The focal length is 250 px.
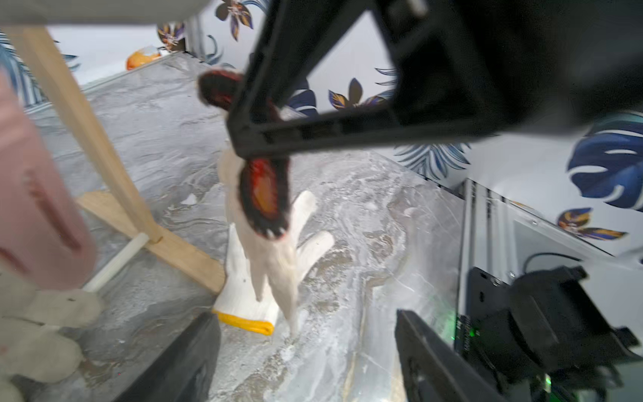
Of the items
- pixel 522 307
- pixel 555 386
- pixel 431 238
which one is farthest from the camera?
pixel 431 238

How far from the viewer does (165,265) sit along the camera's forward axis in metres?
0.309

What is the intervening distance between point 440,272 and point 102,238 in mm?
468

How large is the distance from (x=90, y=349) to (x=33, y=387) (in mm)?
41

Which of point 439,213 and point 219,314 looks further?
point 439,213

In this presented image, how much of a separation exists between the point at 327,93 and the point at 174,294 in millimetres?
480

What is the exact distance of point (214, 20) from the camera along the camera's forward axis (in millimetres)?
589

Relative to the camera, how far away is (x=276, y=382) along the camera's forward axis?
27.4 cm

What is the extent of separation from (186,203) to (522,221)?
0.611 metres

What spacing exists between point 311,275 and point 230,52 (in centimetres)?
57.6

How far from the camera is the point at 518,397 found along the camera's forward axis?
0.317m

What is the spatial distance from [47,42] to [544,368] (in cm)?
48.0

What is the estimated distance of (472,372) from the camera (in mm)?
70

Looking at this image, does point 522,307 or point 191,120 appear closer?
point 522,307

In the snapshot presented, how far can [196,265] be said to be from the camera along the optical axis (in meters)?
0.311

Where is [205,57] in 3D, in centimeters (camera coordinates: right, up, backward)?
(-31.9, 37.2, -66.2)

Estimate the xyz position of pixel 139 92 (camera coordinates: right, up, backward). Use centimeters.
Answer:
(-36.4, 20.3, -47.7)

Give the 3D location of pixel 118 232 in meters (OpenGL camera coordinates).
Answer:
(-0.260, -0.037, -0.316)

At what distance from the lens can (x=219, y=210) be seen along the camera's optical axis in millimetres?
371

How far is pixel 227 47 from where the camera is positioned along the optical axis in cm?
62.0

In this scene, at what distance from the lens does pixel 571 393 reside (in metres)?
0.297

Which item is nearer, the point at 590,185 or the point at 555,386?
the point at 555,386

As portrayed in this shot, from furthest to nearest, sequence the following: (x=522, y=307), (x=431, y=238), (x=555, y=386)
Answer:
(x=431, y=238) → (x=555, y=386) → (x=522, y=307)
